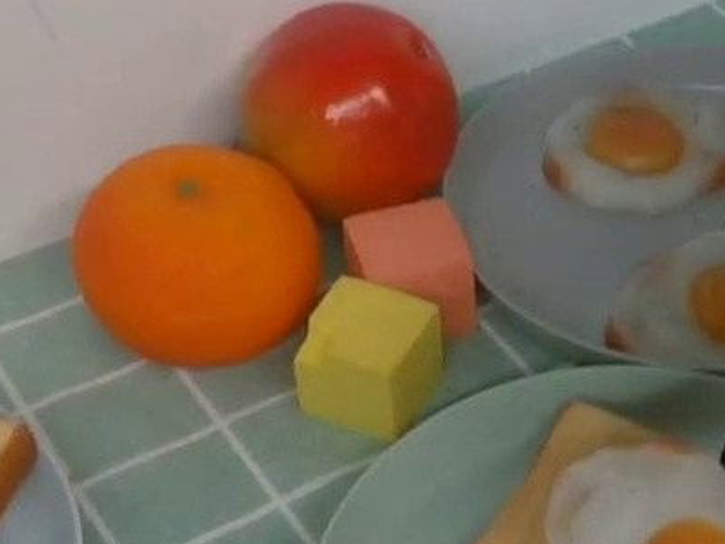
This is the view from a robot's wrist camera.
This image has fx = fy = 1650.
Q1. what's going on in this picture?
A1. an orange fruit, a red fruit and two coloured blocks sit on a green tiled surface next to plates with fried eggs and bread.

Q2. What is the depth value of the grey plate seen at 531,226 in cm? Just the number.
A2. 62.0

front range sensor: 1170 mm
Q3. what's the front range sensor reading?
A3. the front range sensor reads 1170 mm.

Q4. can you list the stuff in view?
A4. orange fruit, red fruit, yellow block, pink block, plates, fried eggs, bread

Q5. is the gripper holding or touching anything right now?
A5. no, nothing that i can see

Q6. Can you see whether the surface at 17,471 or the surface at 528,107 is farther from the camera?
A6. surface at 528,107

